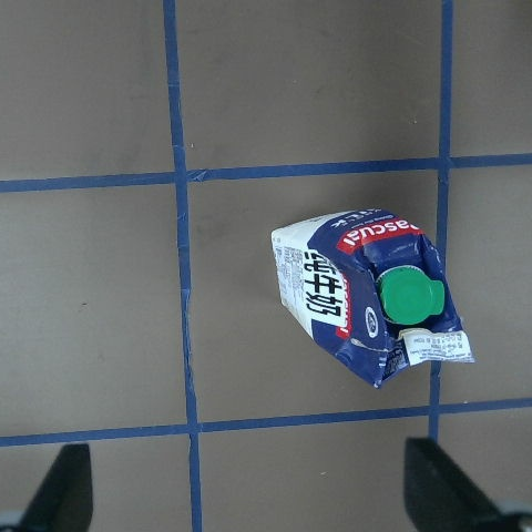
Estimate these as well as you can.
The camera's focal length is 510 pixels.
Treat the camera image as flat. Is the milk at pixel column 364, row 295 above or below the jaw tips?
above

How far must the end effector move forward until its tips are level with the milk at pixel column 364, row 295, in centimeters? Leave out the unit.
14.1

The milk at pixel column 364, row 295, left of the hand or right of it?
right

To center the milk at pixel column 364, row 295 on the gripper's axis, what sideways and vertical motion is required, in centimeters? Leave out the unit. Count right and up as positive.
(7.9, 2.9)

